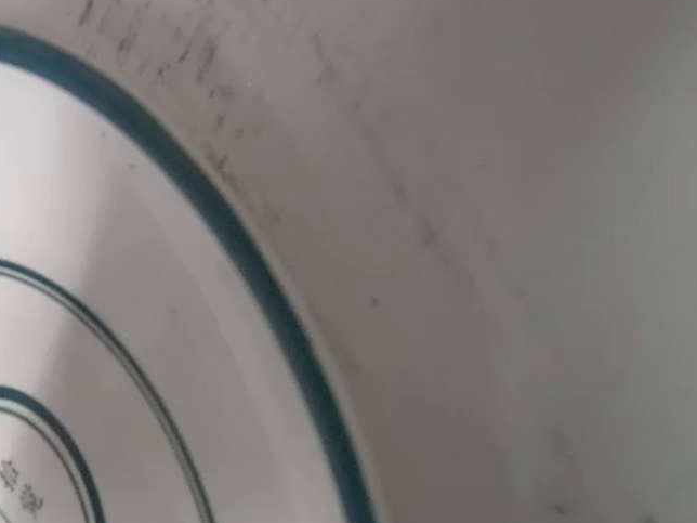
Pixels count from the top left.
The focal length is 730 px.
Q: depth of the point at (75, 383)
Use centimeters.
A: 10.1
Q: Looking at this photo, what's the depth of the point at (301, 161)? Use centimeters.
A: 9.9
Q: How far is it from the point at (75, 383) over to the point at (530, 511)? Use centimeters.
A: 6.1
